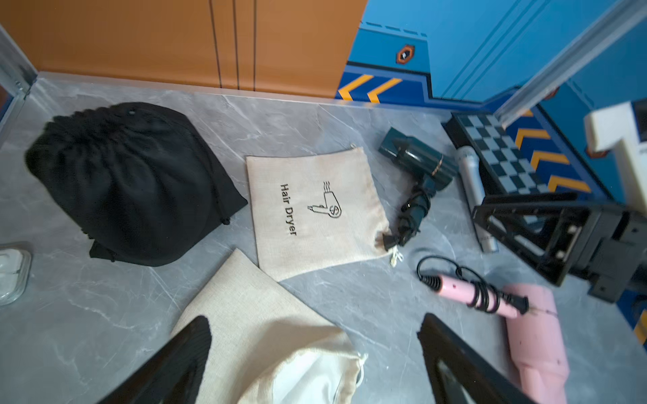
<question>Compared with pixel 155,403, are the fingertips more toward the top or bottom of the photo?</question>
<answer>top</answer>
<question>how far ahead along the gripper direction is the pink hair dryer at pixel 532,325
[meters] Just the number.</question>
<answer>0.169</answer>
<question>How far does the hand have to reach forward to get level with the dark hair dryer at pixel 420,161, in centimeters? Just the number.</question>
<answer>38.1</answer>
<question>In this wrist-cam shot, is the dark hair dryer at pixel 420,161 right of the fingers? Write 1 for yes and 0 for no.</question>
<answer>1</answer>
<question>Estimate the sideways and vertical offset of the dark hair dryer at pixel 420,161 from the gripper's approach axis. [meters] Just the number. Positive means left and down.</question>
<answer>[-0.211, 0.057]</answer>
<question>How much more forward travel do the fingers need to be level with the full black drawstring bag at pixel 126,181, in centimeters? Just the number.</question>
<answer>10.4</answer>
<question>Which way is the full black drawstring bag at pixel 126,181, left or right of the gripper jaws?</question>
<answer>left</answer>
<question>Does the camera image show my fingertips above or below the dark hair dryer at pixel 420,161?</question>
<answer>below</answer>
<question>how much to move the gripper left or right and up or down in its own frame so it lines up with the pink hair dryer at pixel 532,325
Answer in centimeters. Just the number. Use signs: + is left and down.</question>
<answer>[-33.6, 23.7]</answer>
